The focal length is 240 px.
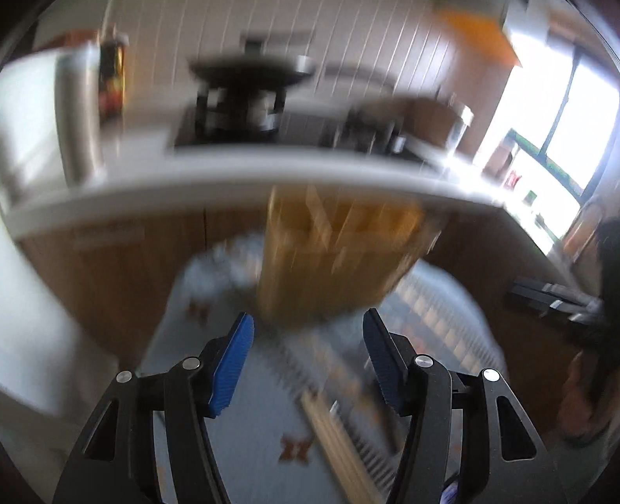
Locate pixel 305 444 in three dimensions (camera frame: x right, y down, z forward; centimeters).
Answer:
(-0.5, 20.9, 20.0)

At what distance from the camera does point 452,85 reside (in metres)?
0.90

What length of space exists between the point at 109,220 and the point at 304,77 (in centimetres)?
47.8

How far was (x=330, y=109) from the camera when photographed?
825 mm

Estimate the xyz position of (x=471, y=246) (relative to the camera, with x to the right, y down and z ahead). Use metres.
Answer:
(0.726, -0.030, 0.903)

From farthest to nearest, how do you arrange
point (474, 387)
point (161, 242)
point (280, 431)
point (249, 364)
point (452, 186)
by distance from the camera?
point (452, 186), point (161, 242), point (249, 364), point (280, 431), point (474, 387)

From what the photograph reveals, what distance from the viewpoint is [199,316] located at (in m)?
0.27

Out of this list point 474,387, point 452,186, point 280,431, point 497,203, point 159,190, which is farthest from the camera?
point 497,203

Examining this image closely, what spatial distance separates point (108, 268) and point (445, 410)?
19.58 inches

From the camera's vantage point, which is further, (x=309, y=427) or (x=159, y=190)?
(x=159, y=190)

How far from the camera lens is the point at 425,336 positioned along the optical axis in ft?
1.10

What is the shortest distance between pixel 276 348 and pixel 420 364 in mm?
234

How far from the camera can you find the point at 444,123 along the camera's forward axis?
805 millimetres

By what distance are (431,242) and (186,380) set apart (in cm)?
26.8

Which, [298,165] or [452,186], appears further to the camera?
[452,186]

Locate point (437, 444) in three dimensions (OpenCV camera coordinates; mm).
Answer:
(32, 48, 39)

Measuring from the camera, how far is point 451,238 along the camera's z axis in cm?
77.0

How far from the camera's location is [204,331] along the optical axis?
0.861 ft

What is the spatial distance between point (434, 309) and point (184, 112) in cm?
73.2

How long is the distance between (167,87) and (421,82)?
1.09 metres

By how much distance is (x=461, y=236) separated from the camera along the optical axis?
80.1 cm

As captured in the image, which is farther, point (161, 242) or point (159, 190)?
point (161, 242)

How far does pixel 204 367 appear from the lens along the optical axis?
7.0 cm
